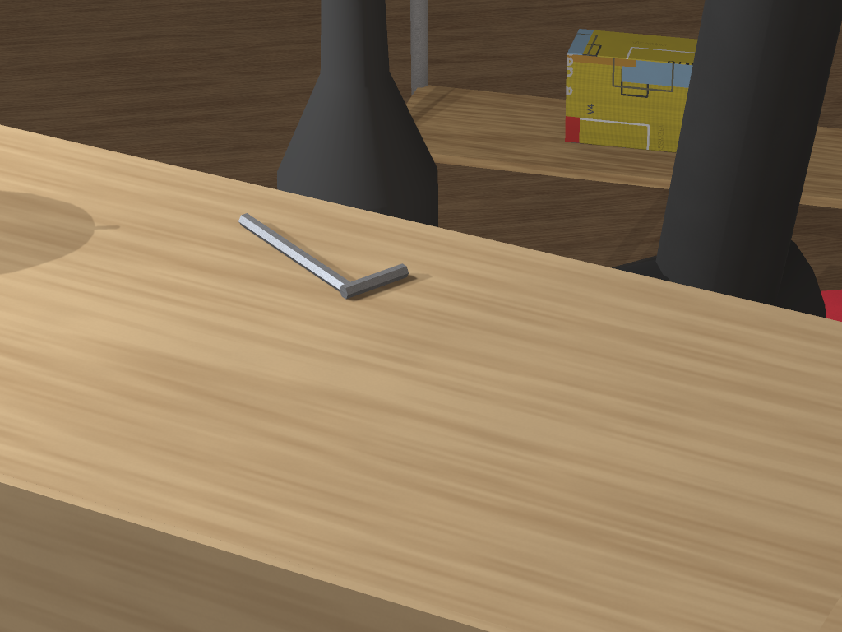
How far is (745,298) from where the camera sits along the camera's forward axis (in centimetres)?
118.9

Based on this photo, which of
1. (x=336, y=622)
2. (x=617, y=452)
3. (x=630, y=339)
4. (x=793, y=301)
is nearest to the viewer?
(x=336, y=622)

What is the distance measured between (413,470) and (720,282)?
1.434 ft

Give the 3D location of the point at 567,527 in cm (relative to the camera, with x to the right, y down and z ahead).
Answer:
(4.4, 6.3, 74.6)

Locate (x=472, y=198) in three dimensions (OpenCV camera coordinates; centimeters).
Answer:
(7.0, -15.9, 340.8)

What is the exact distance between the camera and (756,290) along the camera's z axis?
1.188 metres

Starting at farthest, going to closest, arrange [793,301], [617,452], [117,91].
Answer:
[117,91]
[793,301]
[617,452]

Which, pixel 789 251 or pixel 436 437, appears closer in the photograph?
pixel 436 437

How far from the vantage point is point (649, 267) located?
121.0cm

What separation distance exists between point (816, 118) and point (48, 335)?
1.412 ft

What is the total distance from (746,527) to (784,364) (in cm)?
9.7

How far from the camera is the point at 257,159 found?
352.0cm

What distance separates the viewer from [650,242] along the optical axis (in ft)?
10.804

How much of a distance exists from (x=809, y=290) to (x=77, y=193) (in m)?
0.422

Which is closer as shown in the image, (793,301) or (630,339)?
(630,339)

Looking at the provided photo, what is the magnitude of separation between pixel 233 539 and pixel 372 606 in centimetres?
5.1

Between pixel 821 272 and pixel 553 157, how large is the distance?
917 millimetres

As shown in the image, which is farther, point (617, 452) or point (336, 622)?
point (617, 452)

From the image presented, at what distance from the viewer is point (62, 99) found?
3702 mm

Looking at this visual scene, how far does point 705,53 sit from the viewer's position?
1122 millimetres

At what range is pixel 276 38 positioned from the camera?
3.892 m

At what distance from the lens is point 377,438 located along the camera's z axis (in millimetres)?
790

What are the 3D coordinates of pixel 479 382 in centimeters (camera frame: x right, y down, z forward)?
(1.9, 2.2, 81.9)
